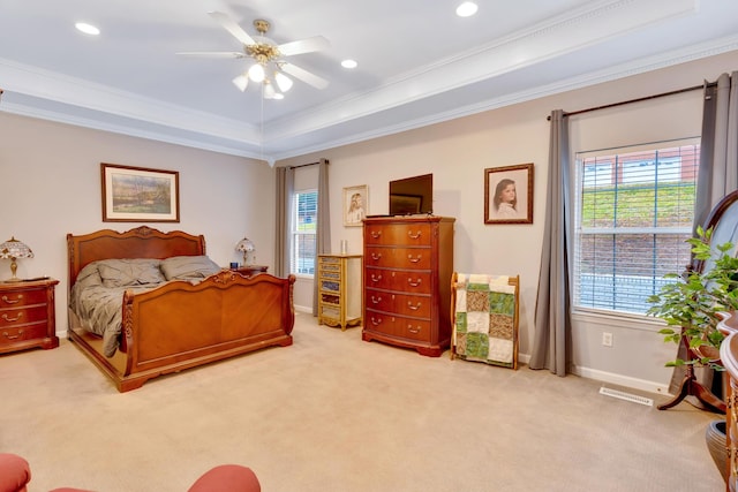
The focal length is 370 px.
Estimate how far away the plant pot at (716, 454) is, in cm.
174.4
